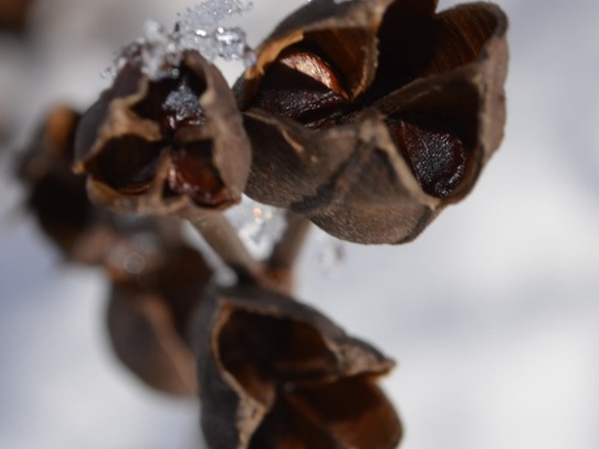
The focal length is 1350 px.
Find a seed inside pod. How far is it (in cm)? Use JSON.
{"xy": [431, 153], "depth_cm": 7.4}
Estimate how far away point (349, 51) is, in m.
0.074
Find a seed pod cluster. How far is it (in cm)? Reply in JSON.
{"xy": [294, 149], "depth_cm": 7.0}
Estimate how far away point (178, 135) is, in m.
0.072
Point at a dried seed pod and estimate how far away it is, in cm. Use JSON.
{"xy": [376, 107], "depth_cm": 7.5}
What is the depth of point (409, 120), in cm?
7.5
